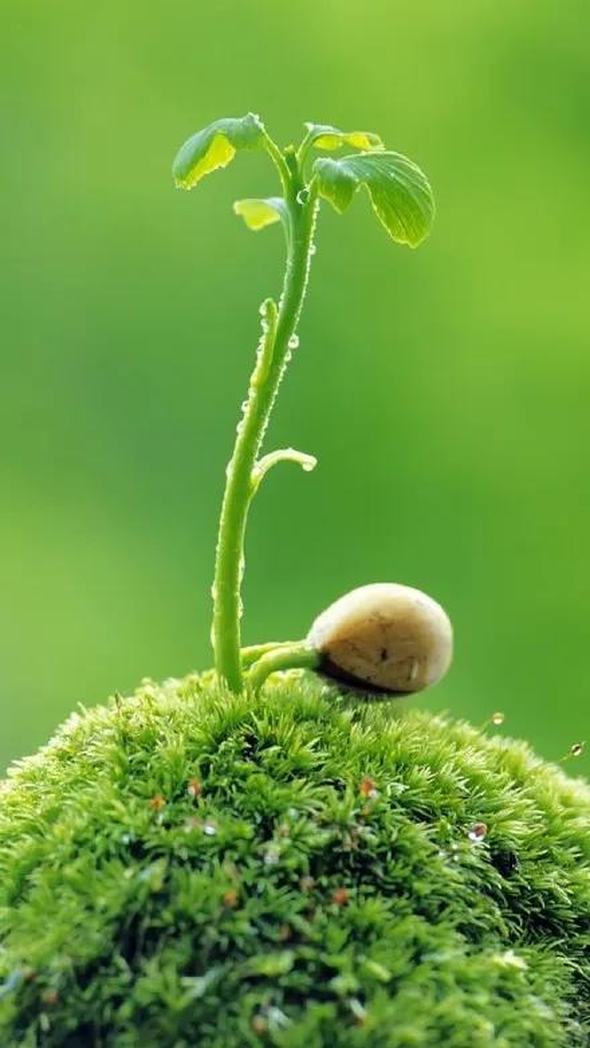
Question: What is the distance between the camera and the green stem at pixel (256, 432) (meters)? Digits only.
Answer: 0.222

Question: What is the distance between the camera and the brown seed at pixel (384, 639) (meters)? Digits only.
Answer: 0.222

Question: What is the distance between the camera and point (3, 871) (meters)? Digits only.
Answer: 0.202

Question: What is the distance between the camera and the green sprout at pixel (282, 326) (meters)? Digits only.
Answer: 0.222

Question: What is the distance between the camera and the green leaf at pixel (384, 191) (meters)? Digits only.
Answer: 0.218

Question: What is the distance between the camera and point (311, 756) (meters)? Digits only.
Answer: 0.207

